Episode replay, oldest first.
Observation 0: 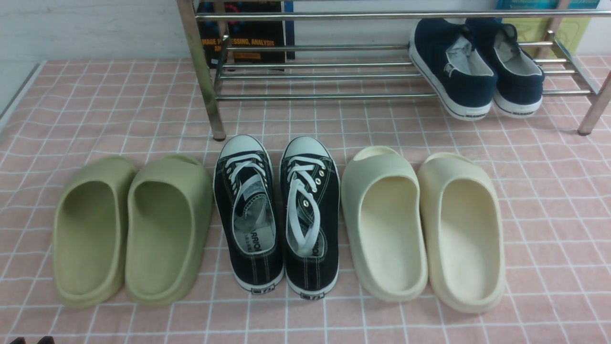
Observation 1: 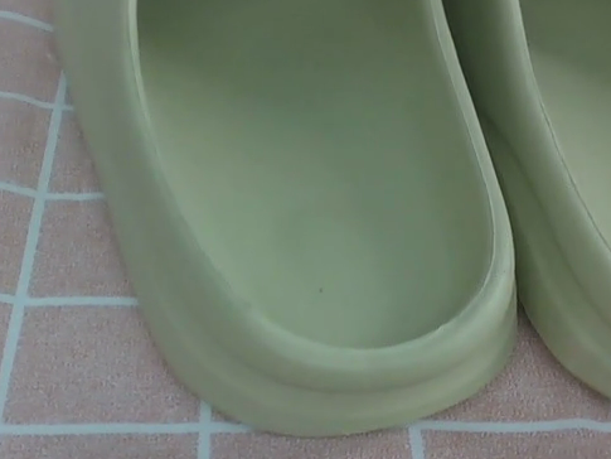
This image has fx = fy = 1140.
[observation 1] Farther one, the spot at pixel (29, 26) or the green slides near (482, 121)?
Seen from the camera, of the spot at pixel (29, 26) and the green slides near (482, 121) the further one is the spot at pixel (29, 26).
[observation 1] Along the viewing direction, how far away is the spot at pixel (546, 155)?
The spot at pixel (546, 155) appears at a camera distance of 27.9 cm.
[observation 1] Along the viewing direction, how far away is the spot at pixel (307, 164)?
The distance between the lens and the spot at pixel (307, 164) is 32.2 cm.
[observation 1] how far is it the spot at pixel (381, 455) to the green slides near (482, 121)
Straight-line distance, the spot at pixel (381, 455) to the green slides near (482, 121): 9.2 cm.
